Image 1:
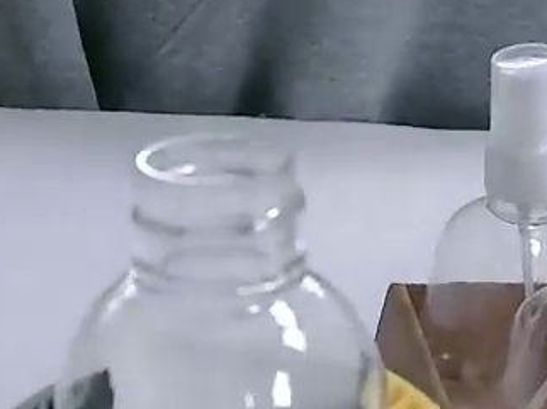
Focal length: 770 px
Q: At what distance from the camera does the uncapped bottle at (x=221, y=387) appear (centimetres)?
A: Roughly 11.6 cm
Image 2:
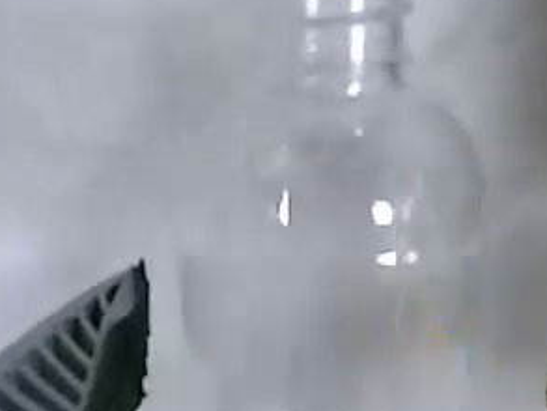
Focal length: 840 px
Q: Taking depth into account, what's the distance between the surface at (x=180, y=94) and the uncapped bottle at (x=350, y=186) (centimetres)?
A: Roughly 3.0 cm
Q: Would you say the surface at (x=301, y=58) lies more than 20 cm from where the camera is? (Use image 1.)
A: Yes
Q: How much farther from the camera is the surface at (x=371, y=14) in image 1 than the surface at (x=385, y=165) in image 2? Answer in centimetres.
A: 34.7 cm
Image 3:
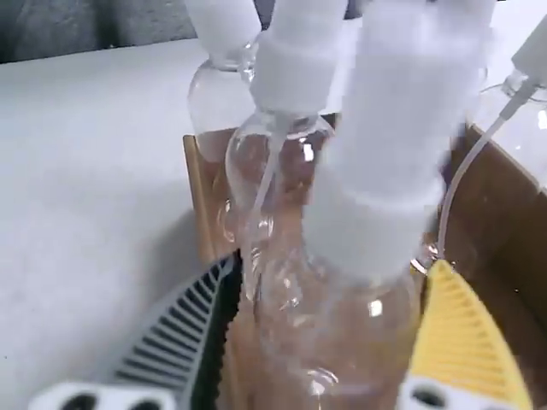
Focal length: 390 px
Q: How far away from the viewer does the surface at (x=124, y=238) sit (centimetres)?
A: Roughly 23.1 cm
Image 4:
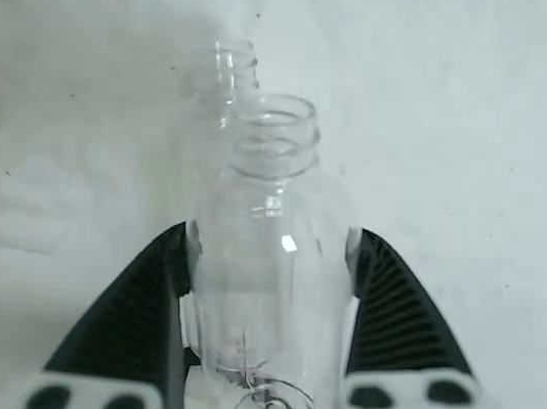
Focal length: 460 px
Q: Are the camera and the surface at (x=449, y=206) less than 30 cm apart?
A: Yes
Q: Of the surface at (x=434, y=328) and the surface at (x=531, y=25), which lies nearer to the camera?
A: The surface at (x=434, y=328)
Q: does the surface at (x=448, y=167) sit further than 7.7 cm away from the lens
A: Yes
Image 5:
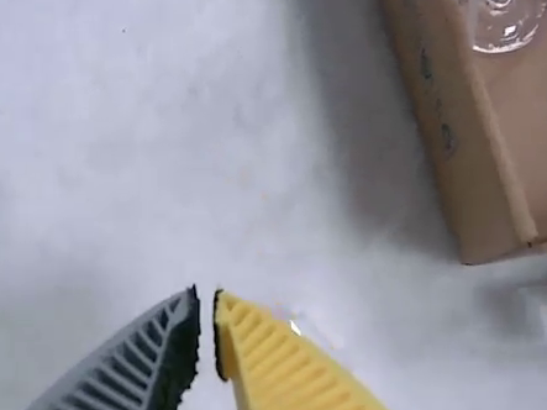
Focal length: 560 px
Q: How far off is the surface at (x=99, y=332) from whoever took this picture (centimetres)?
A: Roughly 18.5 cm
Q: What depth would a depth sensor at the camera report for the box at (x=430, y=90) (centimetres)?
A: Roughly 17.3 cm
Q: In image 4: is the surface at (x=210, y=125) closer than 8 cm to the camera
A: No
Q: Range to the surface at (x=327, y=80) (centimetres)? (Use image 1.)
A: Roughly 50.0 cm
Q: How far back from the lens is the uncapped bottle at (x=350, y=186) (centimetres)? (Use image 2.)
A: Roughly 13.0 cm
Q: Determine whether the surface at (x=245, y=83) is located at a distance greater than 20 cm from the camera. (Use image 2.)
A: No
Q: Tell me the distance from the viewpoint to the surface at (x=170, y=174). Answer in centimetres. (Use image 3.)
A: Roughly 27.4 cm
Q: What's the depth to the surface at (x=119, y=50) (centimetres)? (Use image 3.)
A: Roughly 42.3 cm
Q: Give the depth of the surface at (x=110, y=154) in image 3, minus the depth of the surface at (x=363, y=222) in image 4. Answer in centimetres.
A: 11.3 cm
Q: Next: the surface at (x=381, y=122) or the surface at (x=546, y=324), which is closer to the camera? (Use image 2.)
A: The surface at (x=381, y=122)
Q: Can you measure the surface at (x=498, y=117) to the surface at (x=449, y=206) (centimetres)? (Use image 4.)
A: Roughly 3.6 cm
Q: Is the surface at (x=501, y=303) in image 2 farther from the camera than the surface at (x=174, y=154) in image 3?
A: No
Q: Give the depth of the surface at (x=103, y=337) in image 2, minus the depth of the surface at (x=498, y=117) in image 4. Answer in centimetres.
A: -5.3 cm
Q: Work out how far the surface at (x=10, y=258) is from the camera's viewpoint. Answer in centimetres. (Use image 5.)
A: Roughly 19.1 cm
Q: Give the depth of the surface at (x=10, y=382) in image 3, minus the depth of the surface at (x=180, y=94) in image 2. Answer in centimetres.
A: 4.1 cm
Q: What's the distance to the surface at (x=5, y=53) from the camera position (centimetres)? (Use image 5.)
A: Roughly 20.5 cm
